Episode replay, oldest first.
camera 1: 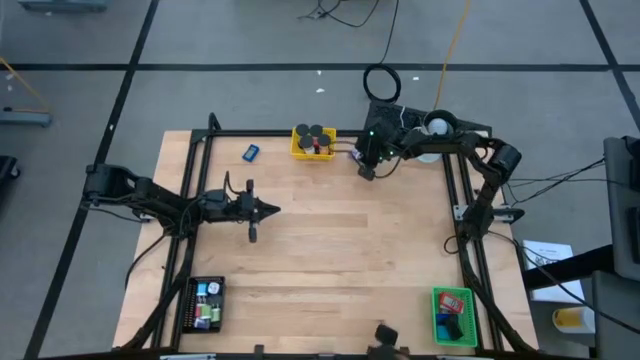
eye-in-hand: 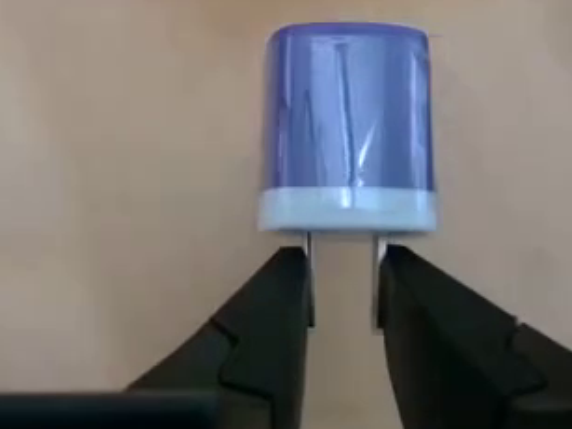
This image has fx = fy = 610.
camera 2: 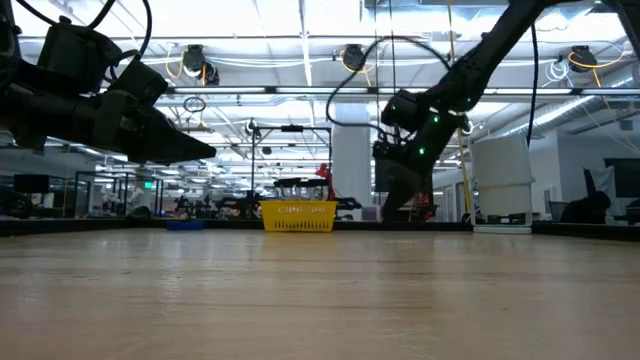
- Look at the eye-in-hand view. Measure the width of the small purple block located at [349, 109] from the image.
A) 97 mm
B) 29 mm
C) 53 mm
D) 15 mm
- B) 29 mm
